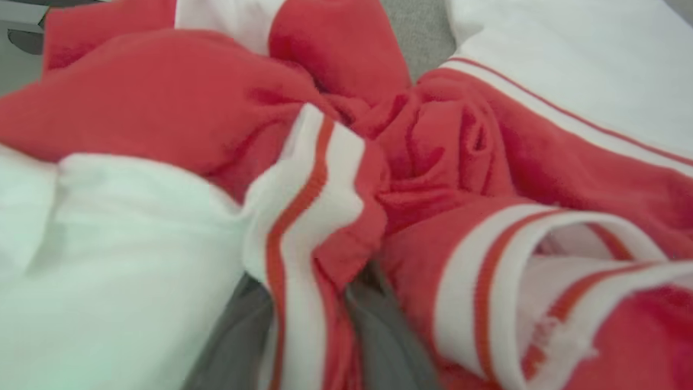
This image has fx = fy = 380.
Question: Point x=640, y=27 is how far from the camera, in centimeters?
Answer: approximately 16.6cm

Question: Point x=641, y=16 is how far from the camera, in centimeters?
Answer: approximately 17.0cm

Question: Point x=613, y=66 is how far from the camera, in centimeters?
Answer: approximately 15.1cm

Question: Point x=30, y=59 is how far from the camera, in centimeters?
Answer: approximately 61.6cm

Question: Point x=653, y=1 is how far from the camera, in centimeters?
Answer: approximately 17.5cm

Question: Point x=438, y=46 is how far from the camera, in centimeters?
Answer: approximately 16.5cm

